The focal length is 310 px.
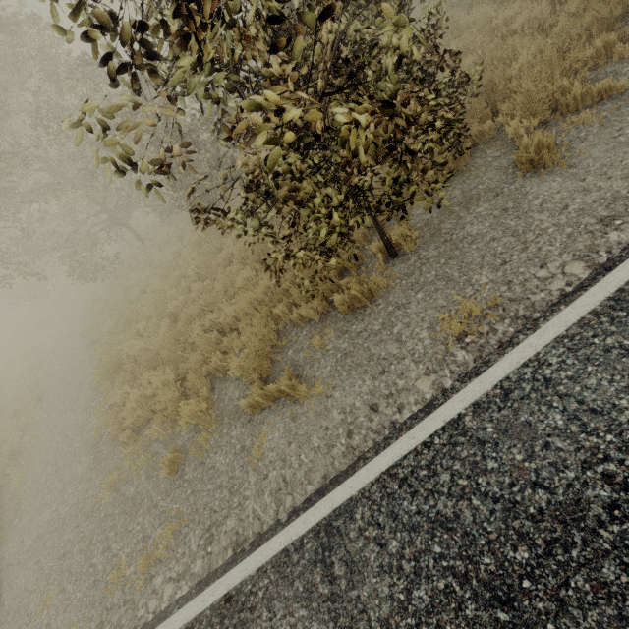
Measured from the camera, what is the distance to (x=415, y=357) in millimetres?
3807

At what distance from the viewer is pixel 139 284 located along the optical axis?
13.0 m

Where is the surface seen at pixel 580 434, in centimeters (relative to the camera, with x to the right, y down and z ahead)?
(199, 90, 236)

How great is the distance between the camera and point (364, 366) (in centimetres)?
417

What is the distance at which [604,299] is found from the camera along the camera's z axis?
285 cm

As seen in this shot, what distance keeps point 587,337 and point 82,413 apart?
11762 millimetres

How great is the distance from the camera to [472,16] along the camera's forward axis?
9.11 metres

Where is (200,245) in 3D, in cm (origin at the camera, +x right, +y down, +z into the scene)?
(-424, -256, 1163)

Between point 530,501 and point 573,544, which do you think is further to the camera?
point 530,501

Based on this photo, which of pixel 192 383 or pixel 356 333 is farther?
pixel 192 383

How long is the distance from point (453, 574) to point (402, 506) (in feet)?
1.87

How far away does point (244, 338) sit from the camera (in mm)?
5730

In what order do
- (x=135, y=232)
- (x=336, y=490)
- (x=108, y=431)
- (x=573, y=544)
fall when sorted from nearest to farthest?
(x=573, y=544), (x=336, y=490), (x=108, y=431), (x=135, y=232)

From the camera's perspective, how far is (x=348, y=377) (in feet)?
13.8

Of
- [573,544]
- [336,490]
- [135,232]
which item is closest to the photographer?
[573,544]

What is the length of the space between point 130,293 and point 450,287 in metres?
13.3

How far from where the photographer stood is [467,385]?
3111mm

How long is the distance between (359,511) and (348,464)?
523mm

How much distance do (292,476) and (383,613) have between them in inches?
64.2

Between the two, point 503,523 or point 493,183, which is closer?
point 503,523

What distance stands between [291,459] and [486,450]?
227 centimetres

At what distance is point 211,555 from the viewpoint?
3752 millimetres

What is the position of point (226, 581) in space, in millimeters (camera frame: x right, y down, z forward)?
(-929, 2819, 3322)
